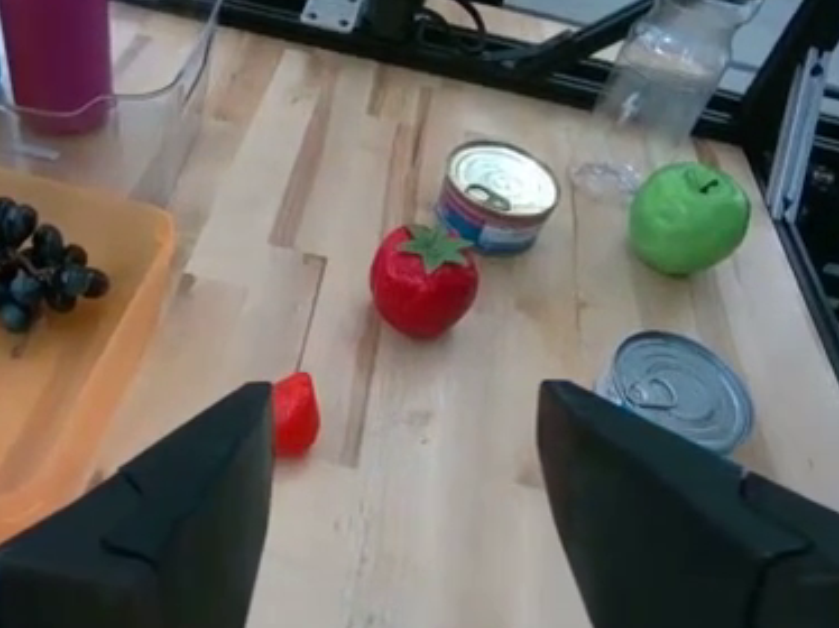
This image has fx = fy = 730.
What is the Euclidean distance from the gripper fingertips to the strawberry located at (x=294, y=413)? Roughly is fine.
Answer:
About 27cm.
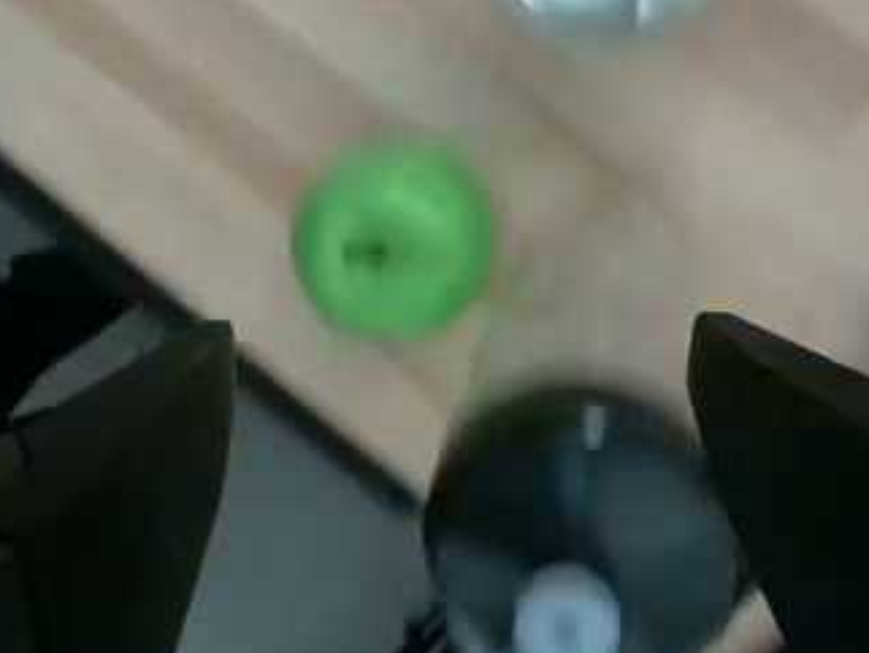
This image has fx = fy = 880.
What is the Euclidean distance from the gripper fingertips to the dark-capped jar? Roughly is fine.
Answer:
About 9cm.
